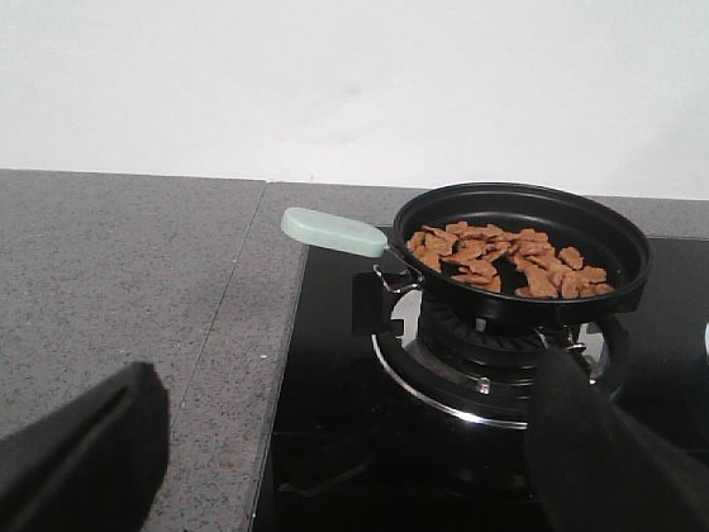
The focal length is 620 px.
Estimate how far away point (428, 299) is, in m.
0.433
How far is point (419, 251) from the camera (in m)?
0.422
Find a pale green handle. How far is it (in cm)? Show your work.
Position in the image: (317, 228)
Endpoints: (283, 220), (386, 244)
Apparent span = √((386 − 283)² + (244 − 220)²) = 106 px
True span ≈ 6.3 cm
Depth = focal length × true span ÷ apparent span = 620 × 6.3 ÷ 106 = 36.8 cm
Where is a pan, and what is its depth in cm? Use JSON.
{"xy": [609, 241], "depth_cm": 44.0}
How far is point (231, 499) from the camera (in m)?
0.336
